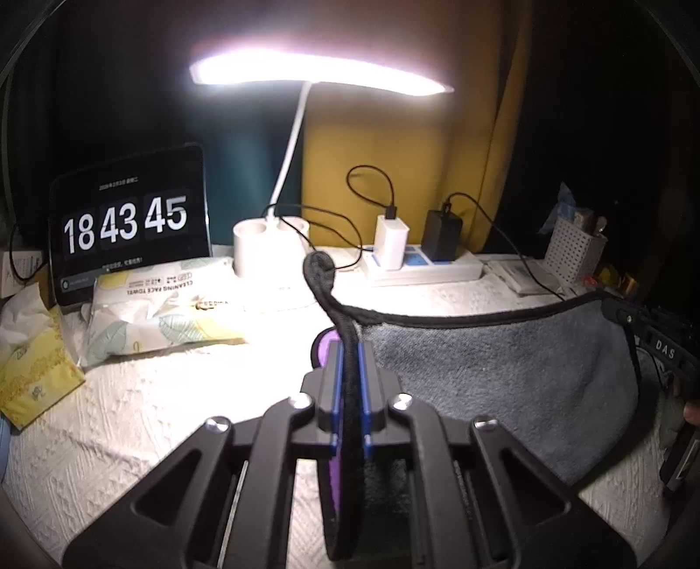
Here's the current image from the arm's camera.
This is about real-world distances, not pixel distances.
Going straight from pixel (x=277, y=387) to pixel (x=470, y=307) covers 10 inches.
The camera's distance to pixel (x=277, y=387) comes out to 8 inches.
Looking through the camera, pixel (x=256, y=392) is about 8 inches away.
